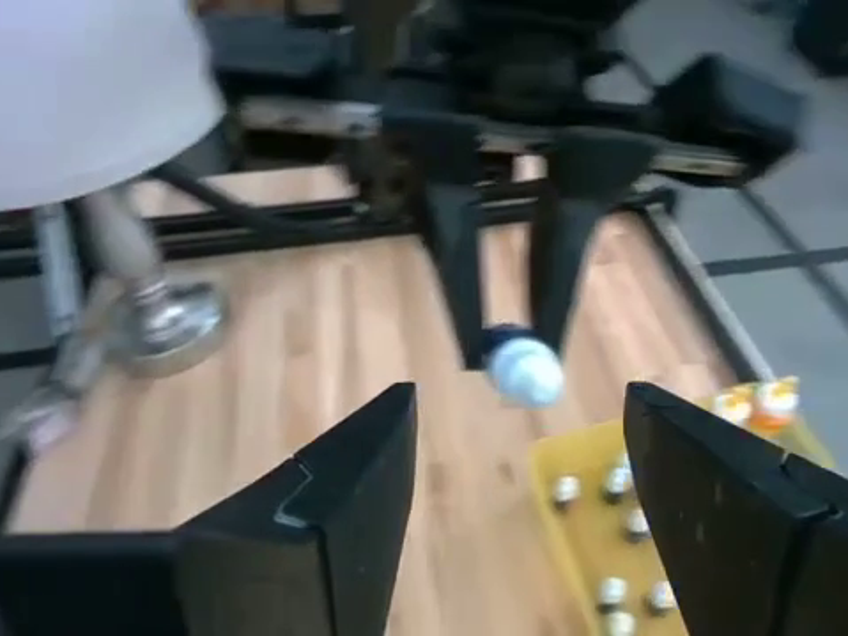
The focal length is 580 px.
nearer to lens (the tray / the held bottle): The held bottle.
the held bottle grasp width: 19 millimeters.
